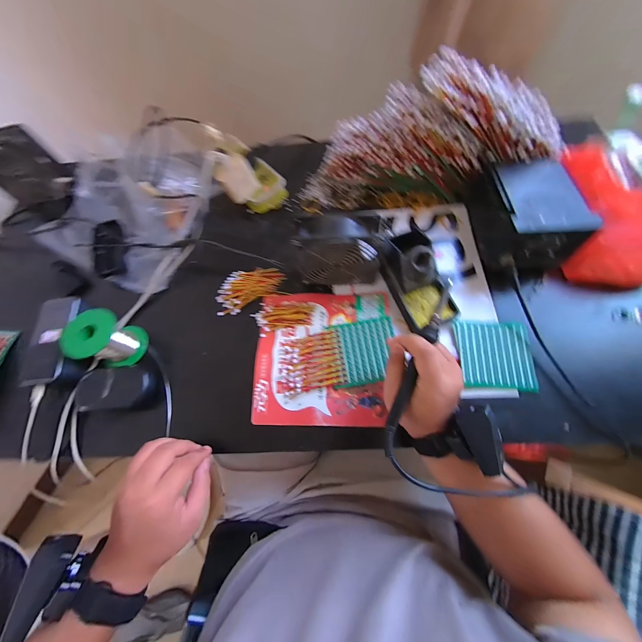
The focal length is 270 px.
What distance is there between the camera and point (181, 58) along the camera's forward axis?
740 millimetres

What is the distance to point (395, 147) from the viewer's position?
45.1cm

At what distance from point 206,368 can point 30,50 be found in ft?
2.367

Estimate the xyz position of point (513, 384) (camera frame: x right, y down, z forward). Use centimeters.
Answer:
(26.7, 8.9, 38.1)

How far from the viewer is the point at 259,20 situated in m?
0.760

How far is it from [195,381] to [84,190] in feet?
1.334

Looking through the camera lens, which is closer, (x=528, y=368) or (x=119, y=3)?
(x=528, y=368)

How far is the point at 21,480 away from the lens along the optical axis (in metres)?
0.662

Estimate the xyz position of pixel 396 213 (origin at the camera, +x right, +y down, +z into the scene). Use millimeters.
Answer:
(136, -195, 495)

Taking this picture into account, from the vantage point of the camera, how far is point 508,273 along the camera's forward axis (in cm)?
40.9

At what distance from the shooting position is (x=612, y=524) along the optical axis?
19.31 inches

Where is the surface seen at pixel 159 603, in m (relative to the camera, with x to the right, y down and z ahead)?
(-0.505, 0.884, 0.856)

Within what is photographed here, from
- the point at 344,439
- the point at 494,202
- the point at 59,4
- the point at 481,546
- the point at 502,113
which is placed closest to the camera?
the point at 481,546

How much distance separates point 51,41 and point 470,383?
3.370 ft

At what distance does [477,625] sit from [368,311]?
36.1 centimetres

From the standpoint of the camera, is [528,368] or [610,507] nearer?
[528,368]

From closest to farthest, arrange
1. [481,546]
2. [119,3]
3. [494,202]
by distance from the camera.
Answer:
1. [481,546]
2. [494,202]
3. [119,3]

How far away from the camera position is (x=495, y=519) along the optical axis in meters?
0.298

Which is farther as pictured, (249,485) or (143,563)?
(249,485)

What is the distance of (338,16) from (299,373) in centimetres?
100.2

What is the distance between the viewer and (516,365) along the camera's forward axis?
0.390 meters

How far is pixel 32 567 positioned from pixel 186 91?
1.037 meters

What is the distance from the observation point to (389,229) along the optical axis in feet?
1.572
